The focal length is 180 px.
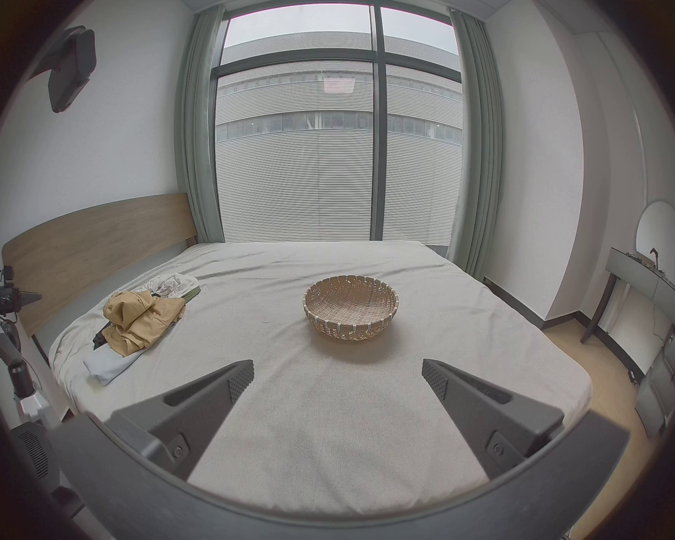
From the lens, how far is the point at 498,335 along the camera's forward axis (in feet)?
1.397

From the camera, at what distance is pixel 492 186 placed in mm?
1183

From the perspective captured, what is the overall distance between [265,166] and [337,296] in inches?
51.80

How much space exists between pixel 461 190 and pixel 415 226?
51.1 cm

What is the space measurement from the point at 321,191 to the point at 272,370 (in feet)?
4.556

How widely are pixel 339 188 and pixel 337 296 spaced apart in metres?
1.119

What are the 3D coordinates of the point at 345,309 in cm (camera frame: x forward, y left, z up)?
(60.2, -2.7, -13.0)

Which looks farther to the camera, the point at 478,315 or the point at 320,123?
the point at 320,123

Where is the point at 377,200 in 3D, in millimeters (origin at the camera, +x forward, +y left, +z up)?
(1375, -321, 551)

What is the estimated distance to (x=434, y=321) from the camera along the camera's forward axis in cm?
51.9

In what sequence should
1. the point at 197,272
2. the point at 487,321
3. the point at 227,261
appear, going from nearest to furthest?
the point at 487,321, the point at 197,272, the point at 227,261

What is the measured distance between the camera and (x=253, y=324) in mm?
518

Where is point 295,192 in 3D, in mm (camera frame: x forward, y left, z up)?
(1424, 346, 650)

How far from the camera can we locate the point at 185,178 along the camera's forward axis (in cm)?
114.2

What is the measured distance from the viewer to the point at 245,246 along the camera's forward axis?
4.295 ft

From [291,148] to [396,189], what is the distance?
91.1 cm

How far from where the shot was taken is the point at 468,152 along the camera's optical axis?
1.108m

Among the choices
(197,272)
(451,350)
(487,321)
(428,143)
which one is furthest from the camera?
(428,143)

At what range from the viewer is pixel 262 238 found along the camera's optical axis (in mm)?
1530

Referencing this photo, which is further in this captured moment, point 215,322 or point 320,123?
point 320,123

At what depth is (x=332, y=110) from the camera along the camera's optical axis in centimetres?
118.9

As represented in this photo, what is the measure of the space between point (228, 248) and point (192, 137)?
0.980 metres

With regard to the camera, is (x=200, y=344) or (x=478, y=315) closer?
(x=200, y=344)
